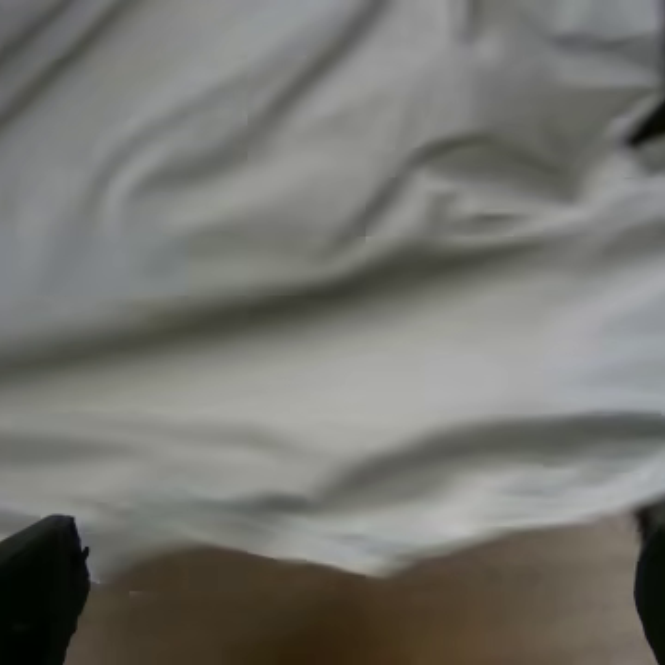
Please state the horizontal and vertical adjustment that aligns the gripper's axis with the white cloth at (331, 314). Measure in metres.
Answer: left by 0.017 m and down by 0.055 m
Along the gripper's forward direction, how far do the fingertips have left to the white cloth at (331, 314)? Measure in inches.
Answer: 8.9 in
